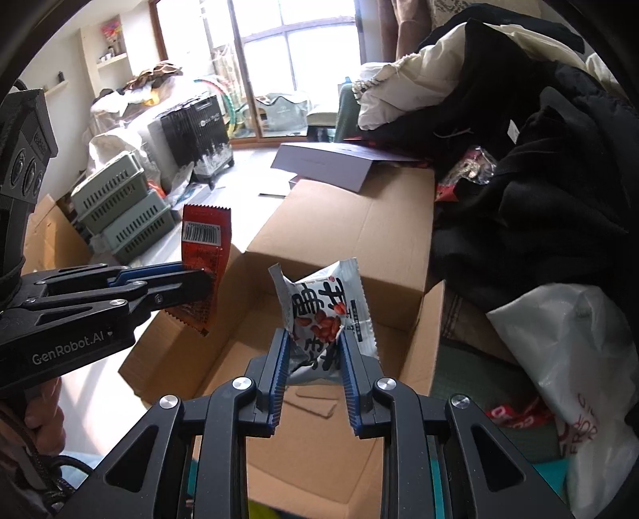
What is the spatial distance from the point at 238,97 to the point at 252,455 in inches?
117.23

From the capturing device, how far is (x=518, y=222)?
0.16 metres

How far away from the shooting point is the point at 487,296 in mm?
226

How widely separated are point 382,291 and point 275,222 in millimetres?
176

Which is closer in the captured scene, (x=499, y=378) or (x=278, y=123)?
(x=499, y=378)

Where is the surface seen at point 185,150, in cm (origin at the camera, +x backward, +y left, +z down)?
(-136.7, 88.6, -83.7)

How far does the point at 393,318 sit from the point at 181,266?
0.796 feet

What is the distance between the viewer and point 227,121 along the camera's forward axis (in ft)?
5.88

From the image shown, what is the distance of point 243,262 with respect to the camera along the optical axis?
32.2 cm

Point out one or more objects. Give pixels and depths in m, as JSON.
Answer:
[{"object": "cardboard box", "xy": [344, 240], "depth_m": 0.297}, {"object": "brown box", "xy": [320, 443], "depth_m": 0.223}, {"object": "crinkled white packet", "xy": [326, 311], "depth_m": 0.119}]

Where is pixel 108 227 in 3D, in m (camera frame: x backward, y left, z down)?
(-0.956, 1.107, -0.242)

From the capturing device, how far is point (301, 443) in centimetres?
22.5

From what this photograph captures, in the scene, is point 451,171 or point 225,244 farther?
point 451,171

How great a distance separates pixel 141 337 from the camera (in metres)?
0.21

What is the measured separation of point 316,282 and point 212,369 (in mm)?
252

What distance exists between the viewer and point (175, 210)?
1302mm

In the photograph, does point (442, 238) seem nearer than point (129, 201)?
Yes

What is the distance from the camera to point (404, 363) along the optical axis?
239mm
